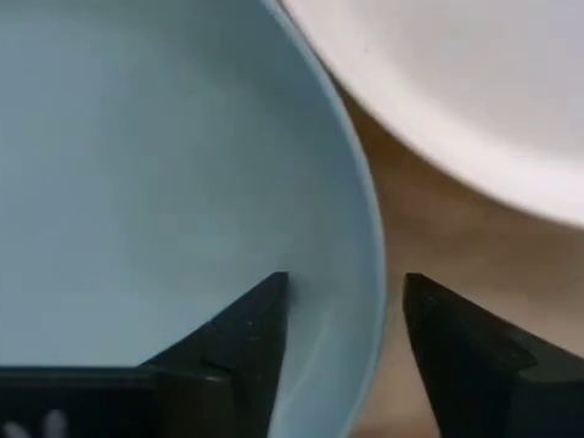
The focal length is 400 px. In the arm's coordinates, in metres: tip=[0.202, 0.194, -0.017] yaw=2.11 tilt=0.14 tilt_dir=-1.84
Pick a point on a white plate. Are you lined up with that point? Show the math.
White plate: pixel (539, 93)
Where the gripper would land: (353, 290)
Gap right in the picture ≈ 0.042 m
Gap up in the picture ≈ 0.052 m
Picture right, in the arm's axes = (cos(yaw), sin(yaw)) = (cos(2.11), sin(2.11)) = (-0.513, 0.858)
Picture up, in the arm's axes = (-sin(yaw), cos(yaw)) = (-0.858, -0.513)
Move = gap right × picture right + gap up × picture up = 0.042 × (-0.513, 0.858) + 0.052 × (-0.858, -0.513) = (-0.066, 0.009) m
Target = tip + move = (0.202, 0.194) + (-0.066, 0.009) = (0.136, 0.203) m
Length of the move = √((-0.066)² + 0.009²) = 0.067 m
Lined up (within 0.02 m)? 0.067 ≥ 0.02, so no
